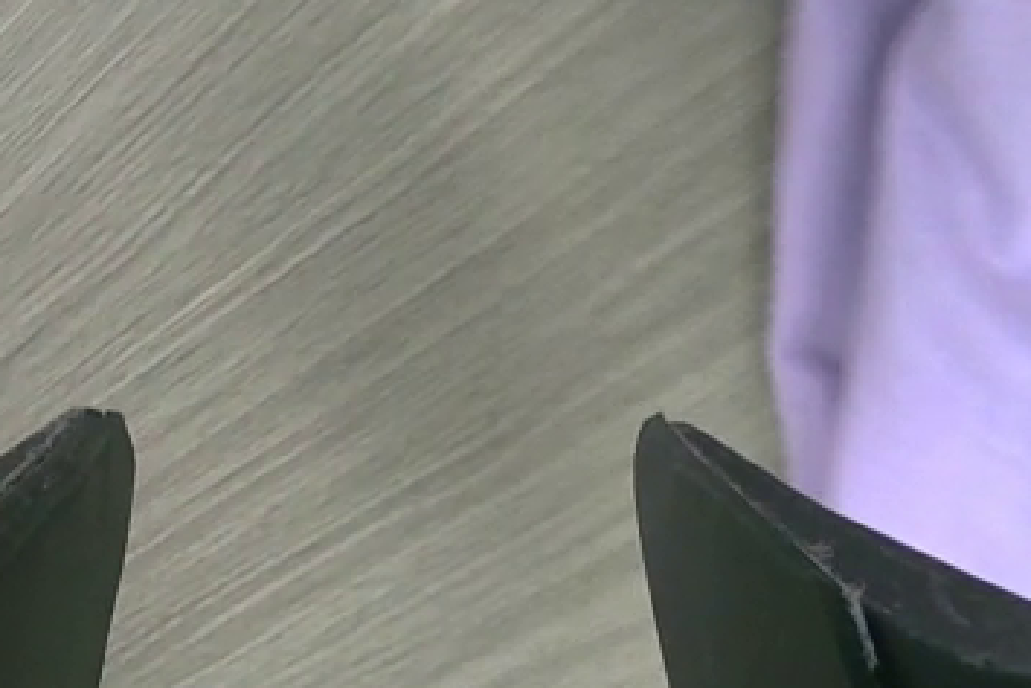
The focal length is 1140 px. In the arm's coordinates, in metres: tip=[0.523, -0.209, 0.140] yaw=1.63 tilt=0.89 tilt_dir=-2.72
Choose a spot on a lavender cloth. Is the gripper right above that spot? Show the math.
Lavender cloth: at (1006, 158)
Going straight down, the gripper lands at: (598, 344)
Gap right in the picture ≈ 0.078 m
Gap up in the picture ≈ 0.038 m
Picture right, in the arm's axes = (cos(yaw), sin(yaw)) = (cos(1.63), sin(1.63)) = (-0.059, 0.998)
Picture up, in the arm's axes = (-sin(yaw), cos(yaw)) = (-0.998, -0.059)
Move = gap right × picture right + gap up × picture up = 0.078 × (-0.059, 0.998) + 0.038 × (-0.998, -0.059) = (-0.043, 0.076) m
Goal = tip + move = (0.523, -0.209) + (-0.043, 0.076) = (0.480, -0.133) m
Distance to move = √((-0.043)² + 0.076²) = 0.087 m
Lined up (within 0.02 m)? 0.087 ≥ 0.02, so no
